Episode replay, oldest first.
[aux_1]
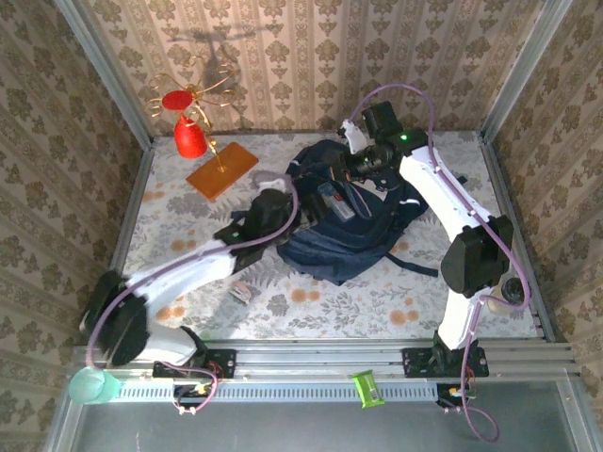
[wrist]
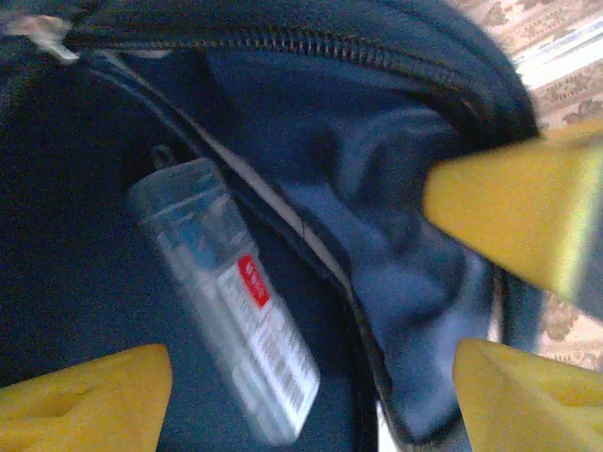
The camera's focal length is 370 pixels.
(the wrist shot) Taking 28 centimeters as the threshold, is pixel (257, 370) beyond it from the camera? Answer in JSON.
{"value": false}

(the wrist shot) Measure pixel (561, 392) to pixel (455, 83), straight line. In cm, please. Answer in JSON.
{"value_cm": 6.6}

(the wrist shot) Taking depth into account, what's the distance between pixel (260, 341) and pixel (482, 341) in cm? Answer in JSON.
{"value_cm": 9.3}

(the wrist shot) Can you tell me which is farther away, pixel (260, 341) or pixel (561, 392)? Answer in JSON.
{"value": "pixel (260, 341)"}

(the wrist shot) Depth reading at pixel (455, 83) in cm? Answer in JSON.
{"value_cm": 7.8}

